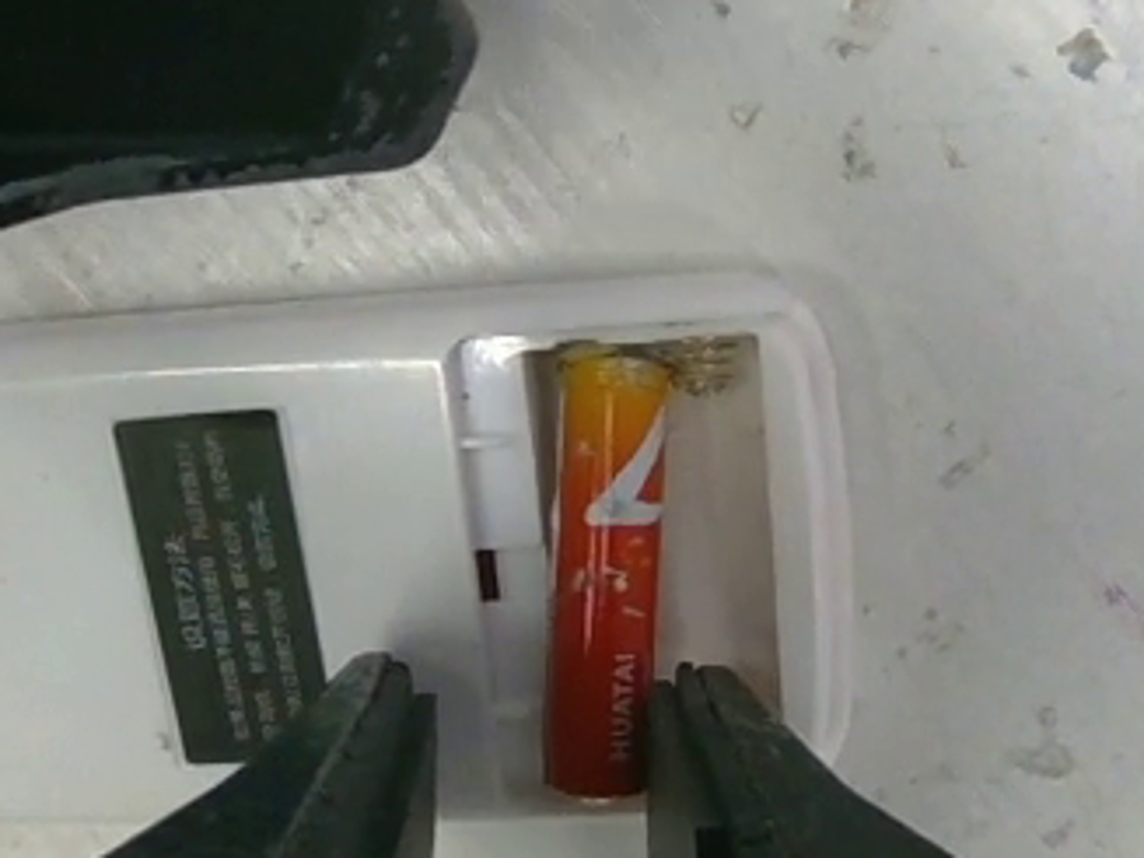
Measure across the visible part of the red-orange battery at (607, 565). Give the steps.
Physical size ~ 4.4 cm
Edge pixels: (598, 800), (616, 355)
Size in the image = sqrt((616 - 598)**2 + (800 - 355)**2) = 445 px
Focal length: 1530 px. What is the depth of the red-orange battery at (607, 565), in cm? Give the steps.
Depth = focal length * physical size / size in the image = 1530 * 4.4 / 445 = 15.1 cm
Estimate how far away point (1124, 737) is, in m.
0.159
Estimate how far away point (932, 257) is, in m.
0.148
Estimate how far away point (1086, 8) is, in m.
0.139
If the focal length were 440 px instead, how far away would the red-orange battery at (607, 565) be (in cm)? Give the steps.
Depth = focal length * physical size / size in the image = 440 * 4.4 / 445 = 4.4 cm
